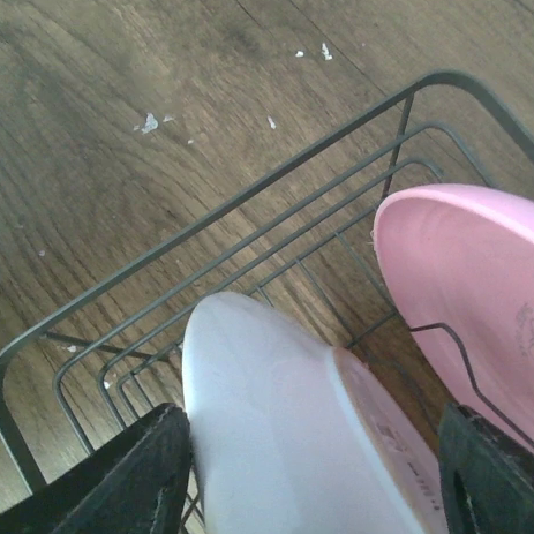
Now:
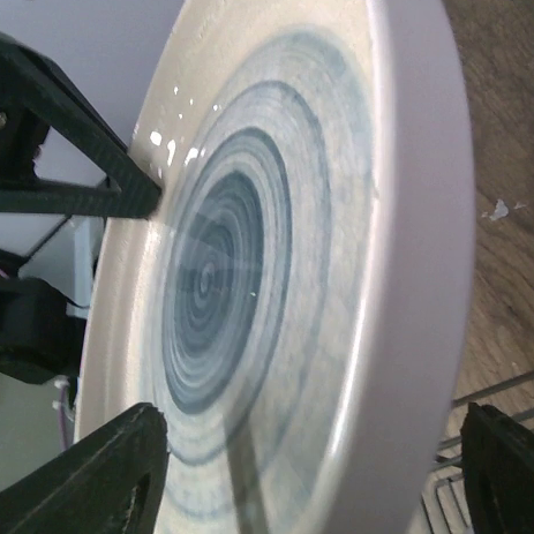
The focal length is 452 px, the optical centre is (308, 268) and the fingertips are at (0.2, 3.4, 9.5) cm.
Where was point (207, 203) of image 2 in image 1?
out of view
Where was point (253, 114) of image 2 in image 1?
out of view
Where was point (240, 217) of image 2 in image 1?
out of view
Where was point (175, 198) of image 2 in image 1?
out of view
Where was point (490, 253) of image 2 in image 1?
[146, 163]
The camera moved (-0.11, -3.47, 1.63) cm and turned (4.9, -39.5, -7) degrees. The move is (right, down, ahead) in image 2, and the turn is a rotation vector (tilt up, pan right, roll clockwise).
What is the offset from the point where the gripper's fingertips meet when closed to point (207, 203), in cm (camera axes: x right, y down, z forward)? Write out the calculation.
Match in image 1: out of view, so can't triangulate
Depth ≈ 15.2 cm
Right of the camera = (x - centre x) · depth / focal length = (207 - 308) · 15.2 / 452 = -3.4 cm
Down from the camera = (y - centre y) · depth / focal length = (203 - 268) · 15.2 / 452 = -2.2 cm
Offset = (right, down, depth) - fingertips = (-3.4, -2.2, 15.2) - (0.2, 3.4, 9.5) = (-3.6, -5.6, 5.7) cm
Would closing now pinch that exact spot? no
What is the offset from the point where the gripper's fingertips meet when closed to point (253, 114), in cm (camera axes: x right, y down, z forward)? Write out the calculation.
Match in image 1: out of view, so can't triangulate
Depth ≈ 13.1 cm
Right of the camera = (x - centre x) · depth / focal length = (253 - 308) · 13.1 / 452 = -1.6 cm
Down from the camera = (y - centre y) · depth / focal length = (114 - 268) · 13.1 / 452 = -4.5 cm
Offset = (right, down, depth) - fingertips = (-1.6, -4.5, 13.1) - (0.2, 3.4, 9.5) = (-1.8, -7.9, 3.6) cm
Would closing now pinch that exact spot? no
